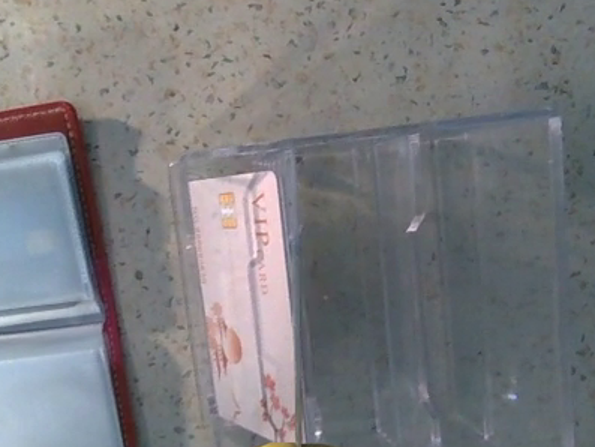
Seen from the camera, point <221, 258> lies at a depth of nineteen centimetres.
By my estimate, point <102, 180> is twenty-two centimetres from the camera.
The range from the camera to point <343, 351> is twenty-one centimetres.
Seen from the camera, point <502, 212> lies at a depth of twenty centimetres.
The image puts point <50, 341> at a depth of twenty-two centimetres.
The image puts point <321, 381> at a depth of twenty-one centimetres.
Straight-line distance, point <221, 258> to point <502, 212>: ten centimetres.
